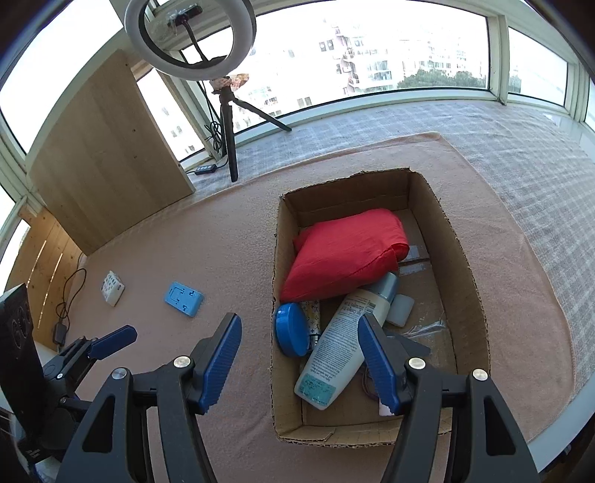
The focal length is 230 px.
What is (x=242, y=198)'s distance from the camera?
38.7cm

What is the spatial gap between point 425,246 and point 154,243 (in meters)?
0.484

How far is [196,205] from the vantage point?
427 mm

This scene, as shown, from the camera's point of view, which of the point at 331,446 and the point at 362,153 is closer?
the point at 331,446

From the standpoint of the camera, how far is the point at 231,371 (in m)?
0.231

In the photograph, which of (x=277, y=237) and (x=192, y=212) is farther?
(x=192, y=212)

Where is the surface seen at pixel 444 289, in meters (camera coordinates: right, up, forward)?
(0.145, -0.032, 0.195)

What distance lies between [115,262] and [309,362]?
544 mm

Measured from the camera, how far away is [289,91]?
17.78 inches

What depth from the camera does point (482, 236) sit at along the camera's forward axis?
0.717ft

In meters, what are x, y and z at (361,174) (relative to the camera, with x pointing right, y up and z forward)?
(0.070, 0.093, 0.239)

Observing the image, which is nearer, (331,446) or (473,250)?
(331,446)

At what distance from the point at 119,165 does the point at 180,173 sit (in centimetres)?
16.9

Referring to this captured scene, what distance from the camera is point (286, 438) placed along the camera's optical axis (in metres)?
0.129

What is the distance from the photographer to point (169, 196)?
0.461 metres

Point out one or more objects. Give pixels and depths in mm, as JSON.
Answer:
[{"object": "white lotion bottle", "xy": [334, 349], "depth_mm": 181}, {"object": "small white dotted pack", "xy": [112, 288], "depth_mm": 346}, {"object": "red pouch", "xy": [346, 252], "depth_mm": 191}, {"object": "tripod", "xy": [227, 122], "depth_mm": 371}, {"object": "blue round tin", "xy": [292, 328], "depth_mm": 179}, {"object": "cardboard box", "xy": [462, 261], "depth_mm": 159}]

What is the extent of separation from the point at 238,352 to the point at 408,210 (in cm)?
27.0

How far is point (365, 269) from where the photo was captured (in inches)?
6.96
